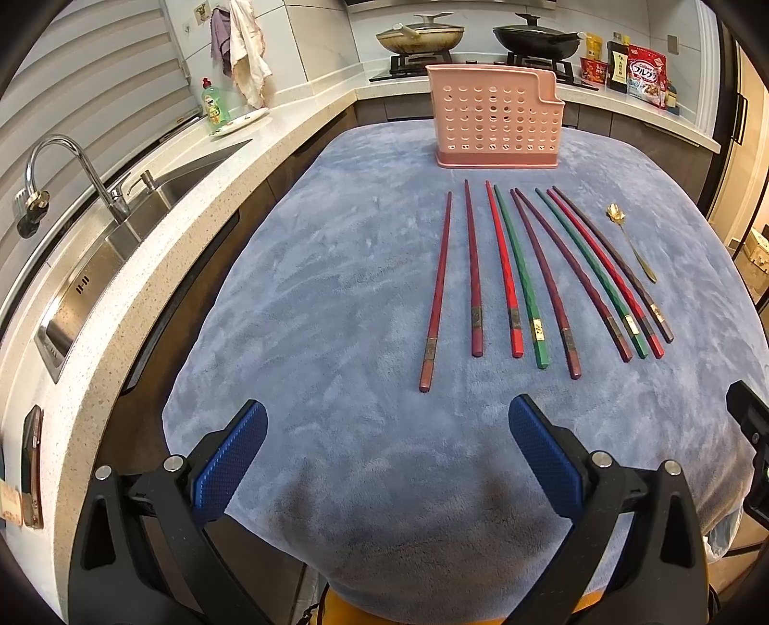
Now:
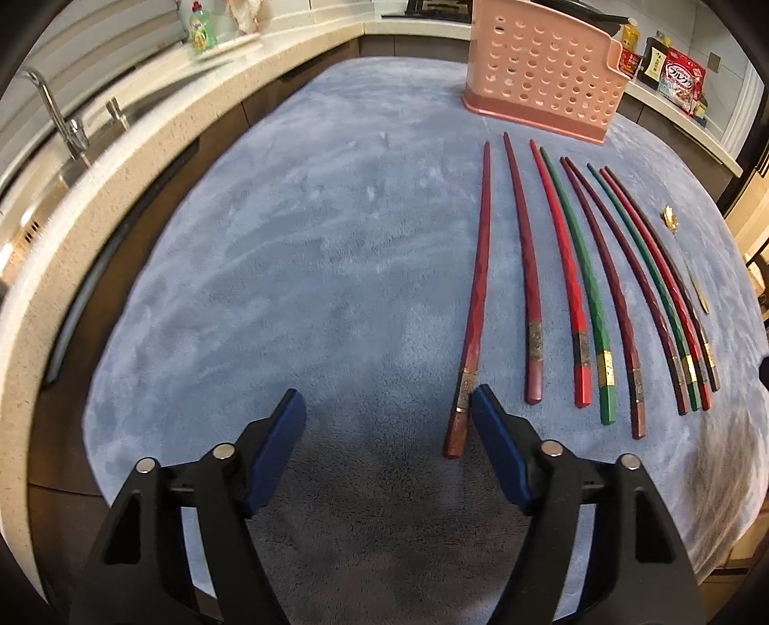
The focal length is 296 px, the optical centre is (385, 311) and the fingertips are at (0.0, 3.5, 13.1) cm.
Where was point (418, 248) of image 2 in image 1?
[399, 274]
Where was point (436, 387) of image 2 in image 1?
[411, 351]
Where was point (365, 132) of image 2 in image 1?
[363, 198]
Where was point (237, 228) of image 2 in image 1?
[281, 274]
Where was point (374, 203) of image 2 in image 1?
[371, 249]
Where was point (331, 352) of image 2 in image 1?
[347, 339]
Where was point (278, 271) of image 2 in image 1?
[312, 297]
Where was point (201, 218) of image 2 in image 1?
[253, 269]
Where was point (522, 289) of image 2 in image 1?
[470, 289]
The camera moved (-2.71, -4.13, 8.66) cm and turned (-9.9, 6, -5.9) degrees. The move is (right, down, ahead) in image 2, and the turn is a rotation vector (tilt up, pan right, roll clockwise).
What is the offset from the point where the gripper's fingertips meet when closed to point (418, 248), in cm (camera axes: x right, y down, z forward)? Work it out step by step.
In image 1: (399, 274)
Lens distortion: small
Corrected for the turn = (399, 274) rotated by (9.9, -6, 5.9) degrees = (374, 221)
Parallax in x = 374 − 418 = -44 px
Pixels from centre = 374 − 385 = -11 px
Depth = (focal length × move right − pixels from centre × move ahead) ÷ parallax = (296 × (-2.71) − (-11) × 8.66) ÷ (-44) = (-802.16 − (-95.26)) ÷ (-44) = -706.9 ÷ (-44) = 16.1 cm
Right of the camera = (x − centre x) × depth ÷ focal length = (418 − 385) × 16.1 ÷ 296 = 1.8 cm
Down from the camera = (y − centre y) × depth ÷ focal length = (248 − 311) × 16.1 ÷ 296 = -3.4 cm
Offset = (right, down, depth) − fingertips = (1.8, -3.4, 16.1) − (0.0, 3.5, 13.1) = (1.8, -6.9, 3.0) cm
Between the fingers? no
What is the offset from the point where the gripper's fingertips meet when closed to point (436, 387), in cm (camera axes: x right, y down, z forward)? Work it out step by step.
In image 1: (411, 351)
Lens distortion: small
Corrected for the turn = (411, 351) rotated by (9.9, -6, 5.9) degrees = (378, 300)
Parallax in y = 300 − 387 = -87 px
Pixels from centre = 300 − 311 = -11 px
Depth = (focal length × move down − pixels from centre × move ahead) ÷ parallax = (296 × (-4.13) − (-11) × 8.66) ÷ (-87) = (-1222.48 − (-95.26)) ÷ (-87) = -1127.22 ÷ (-87) = 13.0 cm
Right of the camera = (x − centre x) × depth ÷ focal length = (436 − 385) × 13.0 ÷ 296 = 2.2 cm
Down from the camera = (y − centre y) × depth ÷ focal length = (387 − 311) × 13.0 ÷ 296 = 3.3 cm
Offset = (right, down, depth) − fingertips = (2.2, 3.3, 13.0) − (0.0, 3.5, 13.1) = (2.2, -0.2, -0.1) cm
Between the fingers? maybe
